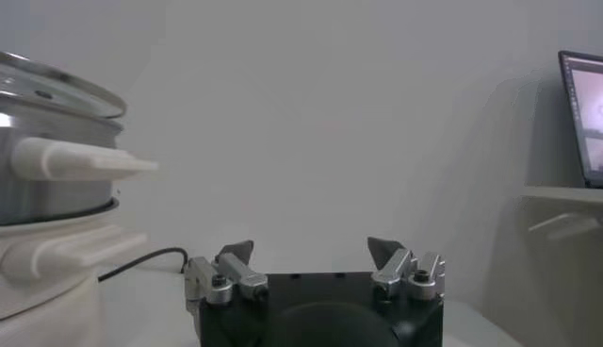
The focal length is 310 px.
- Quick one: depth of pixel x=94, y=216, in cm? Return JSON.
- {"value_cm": 22.4}
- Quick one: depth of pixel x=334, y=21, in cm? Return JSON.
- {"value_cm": 55.5}
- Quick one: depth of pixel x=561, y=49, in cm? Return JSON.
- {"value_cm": 62.0}
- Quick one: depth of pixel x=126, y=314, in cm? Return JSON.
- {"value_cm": 37.3}
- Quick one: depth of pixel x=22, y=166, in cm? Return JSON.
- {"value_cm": 16.7}
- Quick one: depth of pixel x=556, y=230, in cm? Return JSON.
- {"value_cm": 52.2}
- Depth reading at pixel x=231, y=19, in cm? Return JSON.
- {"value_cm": 53.4}
